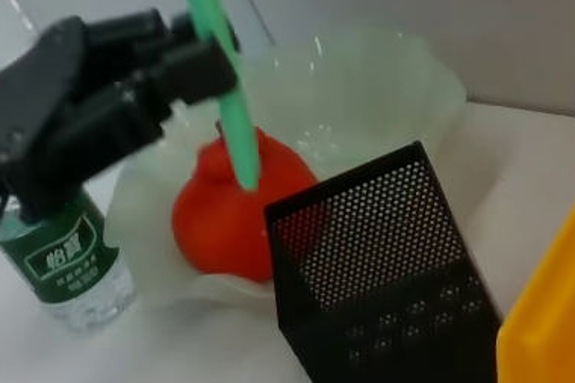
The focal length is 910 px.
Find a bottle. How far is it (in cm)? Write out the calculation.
Position in the image: (80, 277)
Edge pixels: (29, 284), (102, 227)
Span in pixels = sqrt((102 - 29)**2 + (284 - 227)**2) = 93 px
Physical span ~ 5.2 cm
Distance = focal length * physical span / span in pixels = 910 * 5.2 / 93 = 50.9 cm
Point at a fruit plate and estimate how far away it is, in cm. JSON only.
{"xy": [350, 96], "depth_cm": 57.3}
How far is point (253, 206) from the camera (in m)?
0.49
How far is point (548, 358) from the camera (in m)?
0.26
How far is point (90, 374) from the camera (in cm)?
51.6
